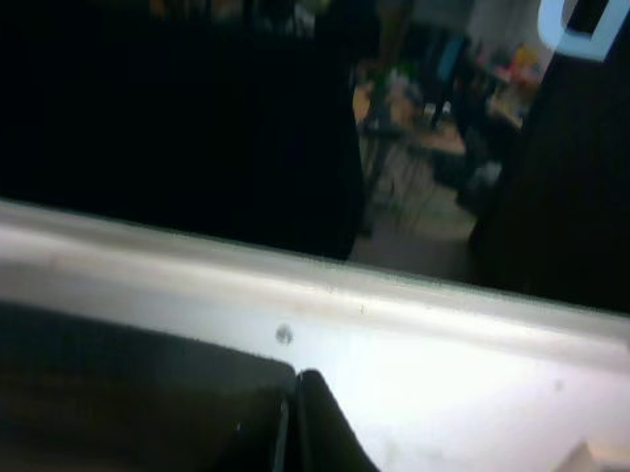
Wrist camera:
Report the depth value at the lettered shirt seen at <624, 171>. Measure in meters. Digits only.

0.371

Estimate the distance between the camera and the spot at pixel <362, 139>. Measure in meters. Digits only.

0.378

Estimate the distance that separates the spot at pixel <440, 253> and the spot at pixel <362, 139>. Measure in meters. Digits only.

0.139

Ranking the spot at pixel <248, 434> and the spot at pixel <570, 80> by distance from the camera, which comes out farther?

spot at pixel <570, 80>

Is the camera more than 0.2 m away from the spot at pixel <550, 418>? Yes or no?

yes

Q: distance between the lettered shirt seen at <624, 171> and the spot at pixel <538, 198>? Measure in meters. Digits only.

0.068

